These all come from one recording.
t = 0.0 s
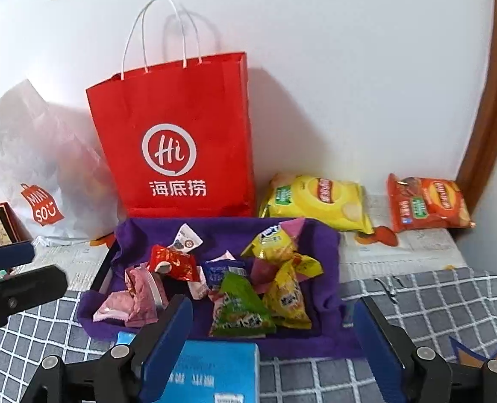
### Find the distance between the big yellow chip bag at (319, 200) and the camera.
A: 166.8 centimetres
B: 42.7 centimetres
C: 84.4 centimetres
B

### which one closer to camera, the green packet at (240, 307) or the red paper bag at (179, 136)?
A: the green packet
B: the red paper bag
A

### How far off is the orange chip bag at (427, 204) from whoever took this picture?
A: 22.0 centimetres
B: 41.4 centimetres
B

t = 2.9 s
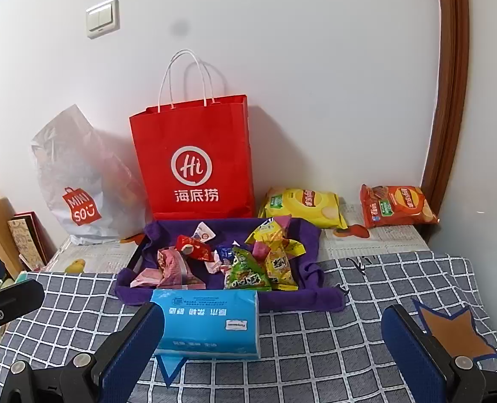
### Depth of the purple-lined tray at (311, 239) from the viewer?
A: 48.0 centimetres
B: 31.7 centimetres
A

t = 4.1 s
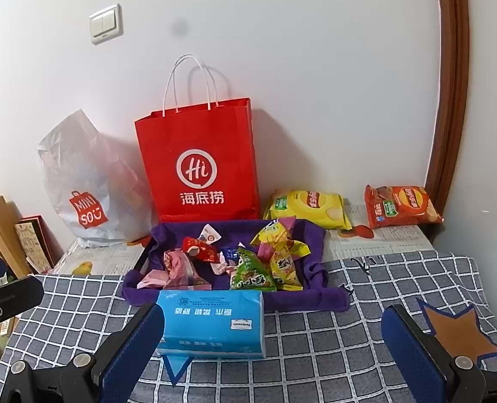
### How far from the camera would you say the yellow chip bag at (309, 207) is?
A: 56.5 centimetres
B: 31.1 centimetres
A

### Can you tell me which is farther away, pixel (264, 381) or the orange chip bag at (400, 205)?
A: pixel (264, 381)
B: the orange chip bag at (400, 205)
B

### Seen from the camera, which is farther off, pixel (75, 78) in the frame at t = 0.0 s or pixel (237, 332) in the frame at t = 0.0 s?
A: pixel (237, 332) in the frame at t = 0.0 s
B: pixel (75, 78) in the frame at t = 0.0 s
B

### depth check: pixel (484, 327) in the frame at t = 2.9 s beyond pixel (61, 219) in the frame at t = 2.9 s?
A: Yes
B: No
B

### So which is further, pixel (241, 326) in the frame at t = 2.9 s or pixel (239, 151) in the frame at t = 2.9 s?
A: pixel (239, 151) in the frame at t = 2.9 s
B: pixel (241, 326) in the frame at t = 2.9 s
A

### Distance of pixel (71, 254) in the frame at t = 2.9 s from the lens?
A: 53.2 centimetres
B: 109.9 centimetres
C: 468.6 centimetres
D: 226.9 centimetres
A

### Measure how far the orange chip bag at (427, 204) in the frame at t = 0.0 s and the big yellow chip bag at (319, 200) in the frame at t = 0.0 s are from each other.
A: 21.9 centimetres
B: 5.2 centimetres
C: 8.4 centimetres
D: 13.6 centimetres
A

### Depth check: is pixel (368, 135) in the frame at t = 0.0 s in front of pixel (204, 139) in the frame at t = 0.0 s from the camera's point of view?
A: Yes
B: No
B

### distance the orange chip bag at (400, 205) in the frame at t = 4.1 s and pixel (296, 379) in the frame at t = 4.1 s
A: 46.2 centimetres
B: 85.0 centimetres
A

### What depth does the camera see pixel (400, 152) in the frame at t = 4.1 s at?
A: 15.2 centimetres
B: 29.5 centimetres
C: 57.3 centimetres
C

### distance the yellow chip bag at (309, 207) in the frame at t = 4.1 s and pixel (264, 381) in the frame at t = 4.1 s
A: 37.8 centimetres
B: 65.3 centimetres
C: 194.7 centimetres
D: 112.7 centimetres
A

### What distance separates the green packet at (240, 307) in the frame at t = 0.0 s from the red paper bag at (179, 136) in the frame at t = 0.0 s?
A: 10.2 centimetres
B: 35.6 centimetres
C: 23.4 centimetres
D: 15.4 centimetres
C

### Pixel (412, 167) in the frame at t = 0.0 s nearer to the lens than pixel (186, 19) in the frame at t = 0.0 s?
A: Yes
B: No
B

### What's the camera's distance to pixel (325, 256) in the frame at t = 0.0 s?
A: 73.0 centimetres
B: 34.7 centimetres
B

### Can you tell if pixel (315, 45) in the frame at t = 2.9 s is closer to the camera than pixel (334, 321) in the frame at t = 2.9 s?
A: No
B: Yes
A

